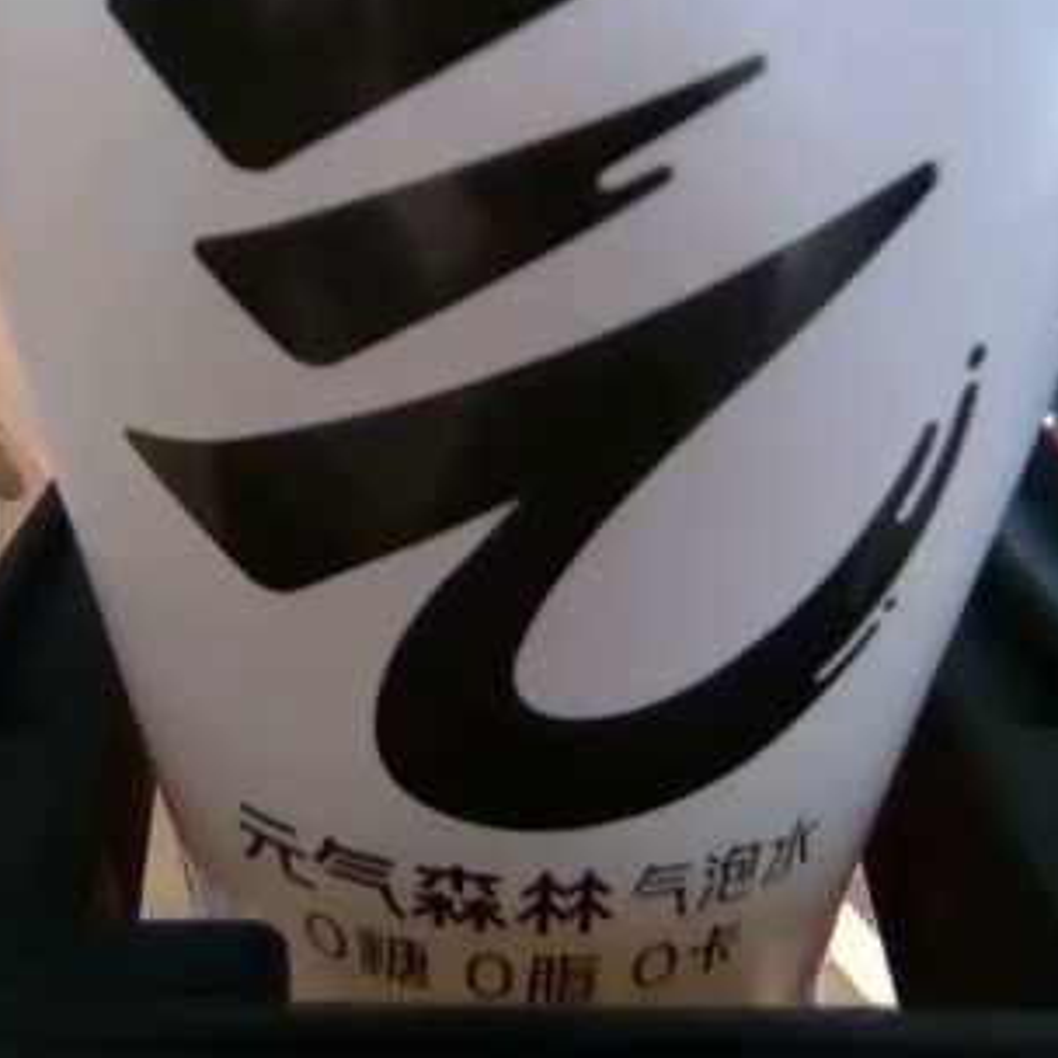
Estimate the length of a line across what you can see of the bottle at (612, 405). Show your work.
Physical span ≈ 5.9 cm
Edges: (36, 405), (1045, 405)
Apparent span = 1045 − 36 = 1009 px
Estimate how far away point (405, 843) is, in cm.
7.3
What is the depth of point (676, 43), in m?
0.049
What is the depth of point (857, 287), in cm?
5.5
